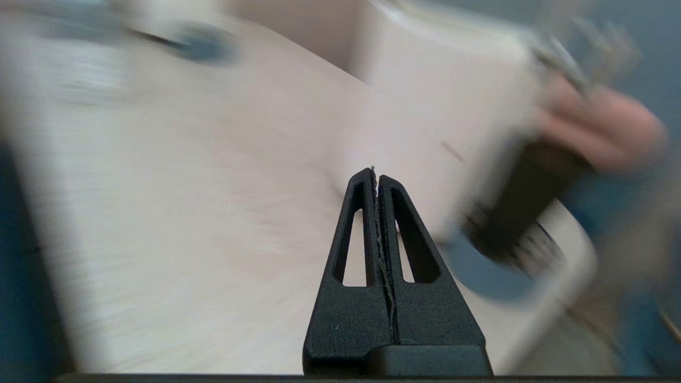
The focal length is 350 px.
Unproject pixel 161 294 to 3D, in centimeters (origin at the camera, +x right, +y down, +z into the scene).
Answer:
(-17.0, 9.5, 33.2)

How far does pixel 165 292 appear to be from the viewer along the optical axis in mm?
334

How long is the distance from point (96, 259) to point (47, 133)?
0.278 m

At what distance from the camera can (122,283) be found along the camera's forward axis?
333 millimetres

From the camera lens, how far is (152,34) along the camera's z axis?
90.5 cm

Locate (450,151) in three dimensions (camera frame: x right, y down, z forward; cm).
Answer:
(11.3, -4.5, 35.7)

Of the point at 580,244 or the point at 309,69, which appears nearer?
the point at 580,244

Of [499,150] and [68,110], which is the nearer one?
[499,150]

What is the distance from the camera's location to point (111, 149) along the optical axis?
49.9 cm

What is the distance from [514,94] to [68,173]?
0.522m

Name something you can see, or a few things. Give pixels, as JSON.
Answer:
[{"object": "cup", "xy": [524, 205]}]

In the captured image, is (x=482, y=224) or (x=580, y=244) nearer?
(x=482, y=224)

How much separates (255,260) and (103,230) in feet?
0.555

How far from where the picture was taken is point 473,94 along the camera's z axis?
1.055 ft

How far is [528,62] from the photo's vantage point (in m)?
0.299

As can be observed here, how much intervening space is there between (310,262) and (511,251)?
0.224m

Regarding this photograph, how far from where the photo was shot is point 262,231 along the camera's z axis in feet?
1.384

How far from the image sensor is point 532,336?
1.206 feet
